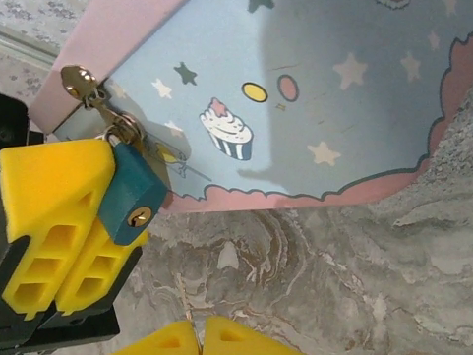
* **grey marbled table position in the image:** 351,284
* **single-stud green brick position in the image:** single-stud green brick not found
* **lens-to-cupcake distance:** 4.0 in
* **small dark teal metal padlock visible:** yes
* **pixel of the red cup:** red cup not found
